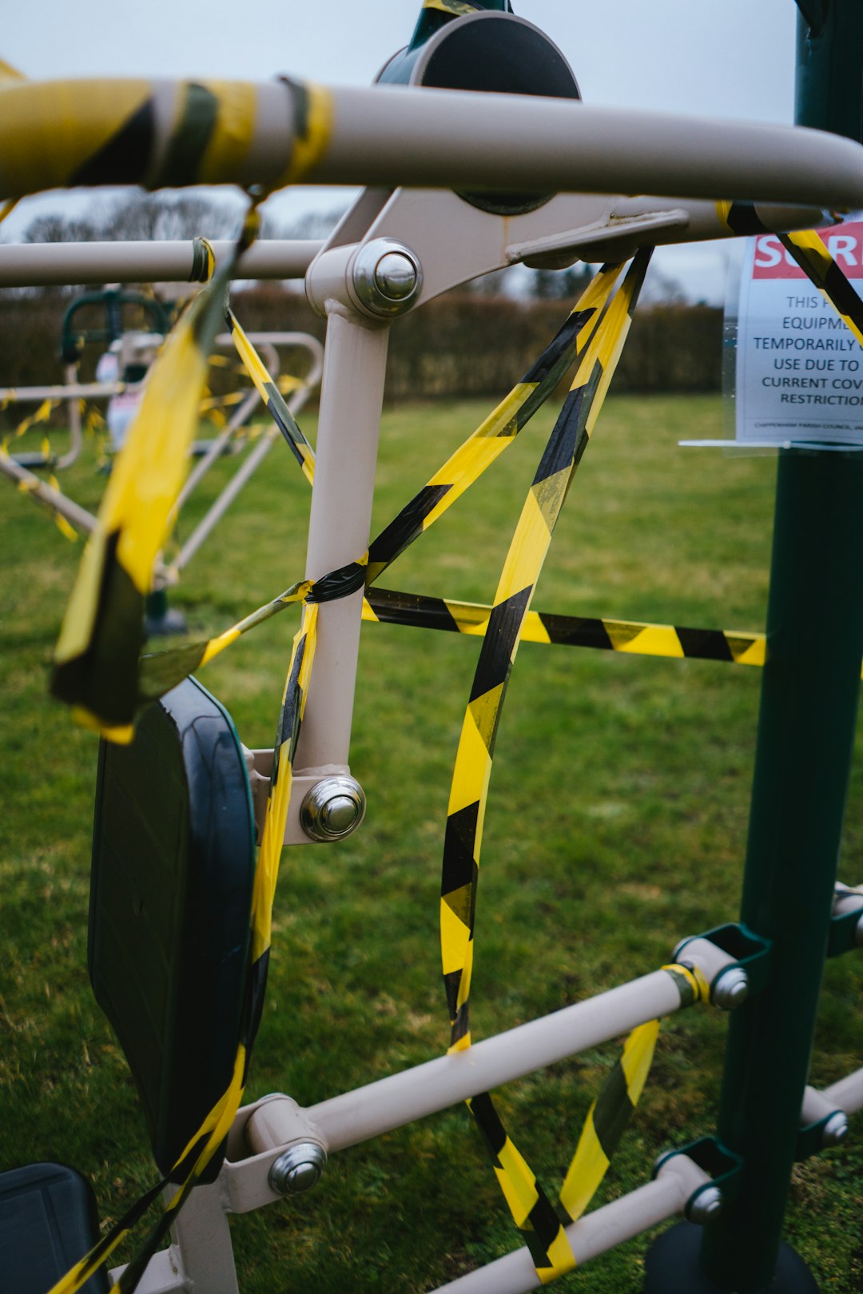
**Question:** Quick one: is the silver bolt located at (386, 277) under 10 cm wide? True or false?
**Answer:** true

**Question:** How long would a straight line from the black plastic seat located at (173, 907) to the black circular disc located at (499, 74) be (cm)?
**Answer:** 66.8 cm

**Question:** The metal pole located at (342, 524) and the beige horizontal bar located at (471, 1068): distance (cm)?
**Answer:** 48.8 cm

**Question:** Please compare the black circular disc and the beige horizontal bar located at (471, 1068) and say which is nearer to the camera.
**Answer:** the black circular disc

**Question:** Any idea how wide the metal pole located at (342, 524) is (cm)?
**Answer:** 4.5 cm

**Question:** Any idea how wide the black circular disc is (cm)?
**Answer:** 14.9 cm

